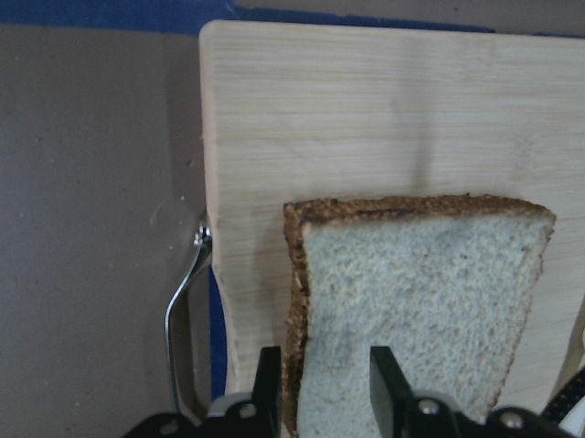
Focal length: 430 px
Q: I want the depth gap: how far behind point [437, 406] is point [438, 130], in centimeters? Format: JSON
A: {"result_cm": 4}
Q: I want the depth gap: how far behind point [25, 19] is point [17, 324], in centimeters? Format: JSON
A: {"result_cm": 3}
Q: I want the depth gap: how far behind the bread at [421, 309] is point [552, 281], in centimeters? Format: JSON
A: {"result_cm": 4}
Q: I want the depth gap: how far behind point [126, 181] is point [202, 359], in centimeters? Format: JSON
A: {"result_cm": 3}
